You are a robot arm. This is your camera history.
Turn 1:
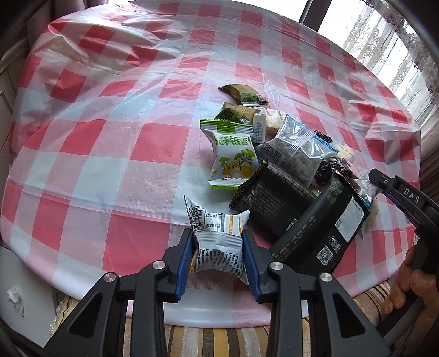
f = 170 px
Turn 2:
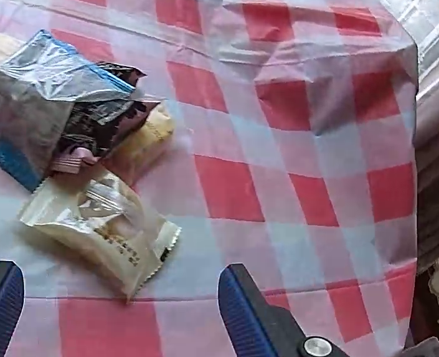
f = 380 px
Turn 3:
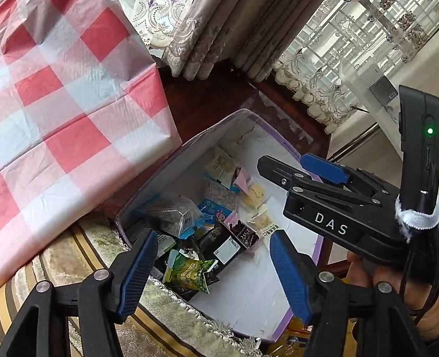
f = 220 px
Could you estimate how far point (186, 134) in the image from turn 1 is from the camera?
approx. 7.1 inches

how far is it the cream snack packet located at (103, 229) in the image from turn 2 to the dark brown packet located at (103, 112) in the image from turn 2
approx. 2.7 inches

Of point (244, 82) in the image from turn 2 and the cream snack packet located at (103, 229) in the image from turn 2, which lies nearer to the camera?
the cream snack packet located at (103, 229) in the image from turn 2

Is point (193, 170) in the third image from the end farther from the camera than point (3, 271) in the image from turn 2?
yes

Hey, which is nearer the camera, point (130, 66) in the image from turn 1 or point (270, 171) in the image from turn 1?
point (270, 171) in the image from turn 1

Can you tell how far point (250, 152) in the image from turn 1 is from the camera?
approx. 6.0 inches

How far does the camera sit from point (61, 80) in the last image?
approx. 7.6 inches

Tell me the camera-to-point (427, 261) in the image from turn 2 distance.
approx. 63.3 inches

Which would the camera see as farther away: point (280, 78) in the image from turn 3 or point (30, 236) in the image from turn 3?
point (280, 78) in the image from turn 3

